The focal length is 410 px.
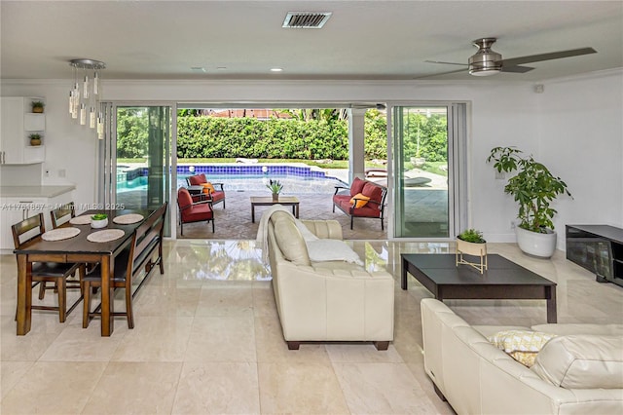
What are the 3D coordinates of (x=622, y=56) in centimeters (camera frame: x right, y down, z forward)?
(347, -169, 462)

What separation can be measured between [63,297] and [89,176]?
11.3 ft

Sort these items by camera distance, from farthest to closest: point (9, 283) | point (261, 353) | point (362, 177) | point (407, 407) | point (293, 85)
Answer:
1. point (362, 177)
2. point (293, 85)
3. point (9, 283)
4. point (261, 353)
5. point (407, 407)

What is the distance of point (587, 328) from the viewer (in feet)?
7.92

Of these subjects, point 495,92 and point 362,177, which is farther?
point 362,177

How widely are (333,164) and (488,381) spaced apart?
13.6m

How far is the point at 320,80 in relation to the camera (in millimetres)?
6152

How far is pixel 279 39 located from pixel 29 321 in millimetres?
3151

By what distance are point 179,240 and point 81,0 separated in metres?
4.22

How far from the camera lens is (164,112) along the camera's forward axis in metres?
6.41

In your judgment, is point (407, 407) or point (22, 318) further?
point (22, 318)

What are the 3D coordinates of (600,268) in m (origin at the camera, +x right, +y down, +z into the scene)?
(3.22, 0.68, 4.62)

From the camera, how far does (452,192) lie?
6605mm

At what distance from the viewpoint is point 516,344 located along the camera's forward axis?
1798 mm

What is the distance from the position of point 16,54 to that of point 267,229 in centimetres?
333

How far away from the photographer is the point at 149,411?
7.37 ft

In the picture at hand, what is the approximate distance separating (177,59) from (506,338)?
4.37 m

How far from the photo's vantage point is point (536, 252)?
5582mm

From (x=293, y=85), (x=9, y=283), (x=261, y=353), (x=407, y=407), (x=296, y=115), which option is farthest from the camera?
(x=296, y=115)

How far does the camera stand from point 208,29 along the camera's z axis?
3.55 metres

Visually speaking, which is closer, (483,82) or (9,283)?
(9,283)

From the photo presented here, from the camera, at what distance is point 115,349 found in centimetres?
296

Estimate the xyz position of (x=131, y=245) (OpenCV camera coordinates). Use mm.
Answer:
(-1414, 295, 3262)
